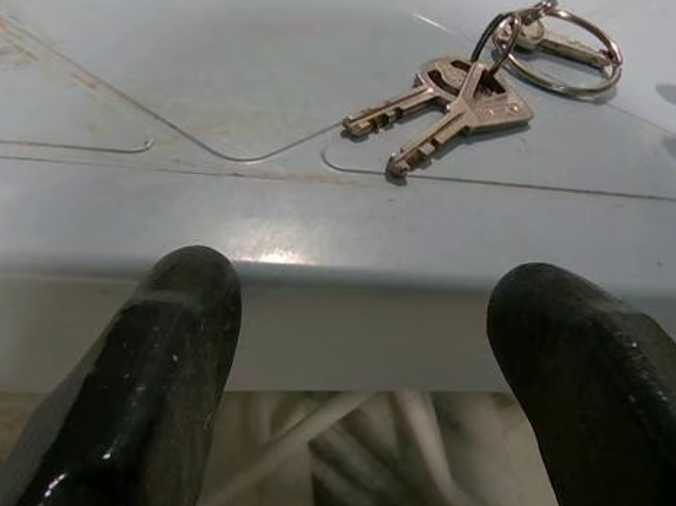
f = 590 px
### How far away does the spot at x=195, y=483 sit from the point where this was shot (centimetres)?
That's 8.0 cm.

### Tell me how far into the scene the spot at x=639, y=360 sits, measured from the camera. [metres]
Estimated at 0.068 m.

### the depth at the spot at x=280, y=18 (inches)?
Somewhere near 7.2 in.

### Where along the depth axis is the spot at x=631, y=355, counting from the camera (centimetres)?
That's 6.9 cm.

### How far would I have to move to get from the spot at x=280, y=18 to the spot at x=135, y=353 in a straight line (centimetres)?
I'd say 14.6 cm.

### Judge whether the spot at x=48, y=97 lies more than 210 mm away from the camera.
no

